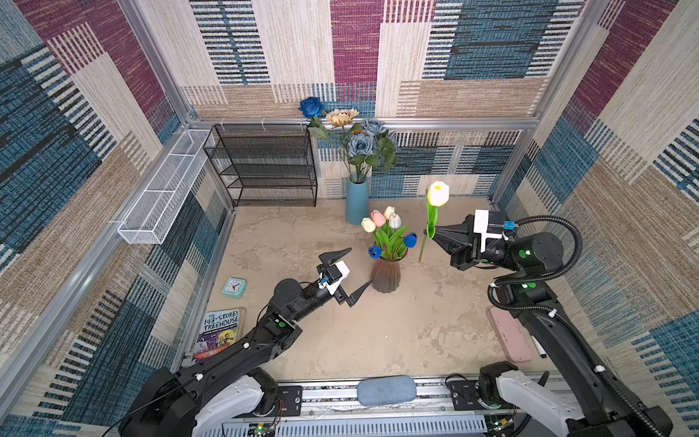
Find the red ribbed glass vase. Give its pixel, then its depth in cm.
(386, 275), 98.6 cm
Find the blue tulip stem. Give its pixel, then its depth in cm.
(375, 252), 71.5 cm
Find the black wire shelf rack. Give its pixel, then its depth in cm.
(260, 164), 113.0 cm
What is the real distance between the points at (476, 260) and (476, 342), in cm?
47.1
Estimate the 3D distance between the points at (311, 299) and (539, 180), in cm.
90.9
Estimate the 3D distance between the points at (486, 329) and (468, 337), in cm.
7.0
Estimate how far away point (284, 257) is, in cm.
105.1
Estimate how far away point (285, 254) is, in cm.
105.8
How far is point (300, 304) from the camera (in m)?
0.59
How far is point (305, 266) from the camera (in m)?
1.02
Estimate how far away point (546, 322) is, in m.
0.48
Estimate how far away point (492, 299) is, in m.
0.54
